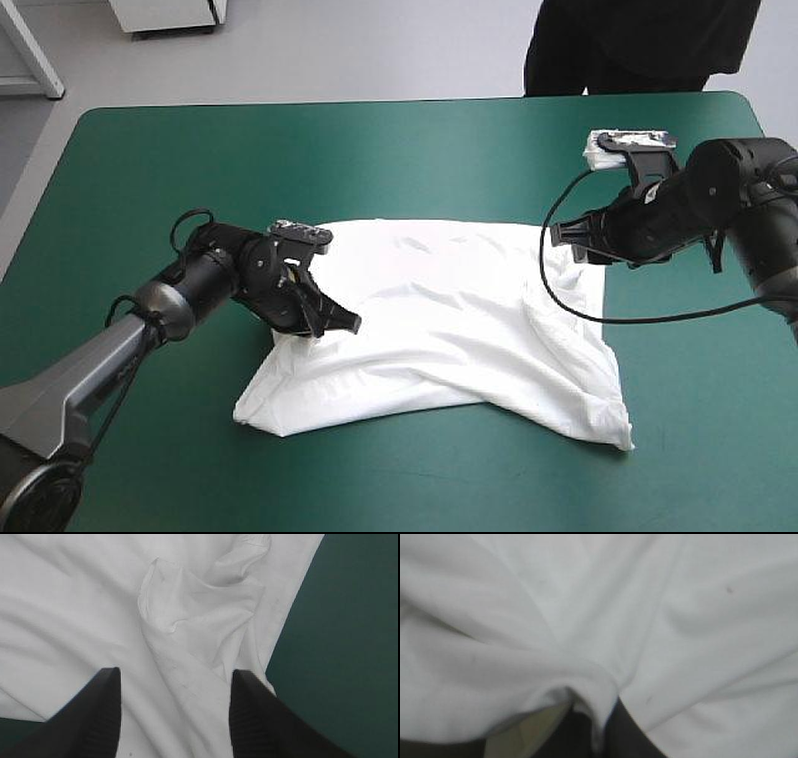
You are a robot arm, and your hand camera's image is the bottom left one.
[request] In this picture, the T-shirt located at (45,547) is left of the gripper or right?
[reply] left
[request] Current distance from fingertips to the raised wrinkle located at (232,566)? I need it in centimeters. Number only.
[reply] 16.4
[request] How far forward of the tool tip is the T-shirt located at (45,547), along the tool axis? I need it in centimeters. Number only.
[reply] 21.9
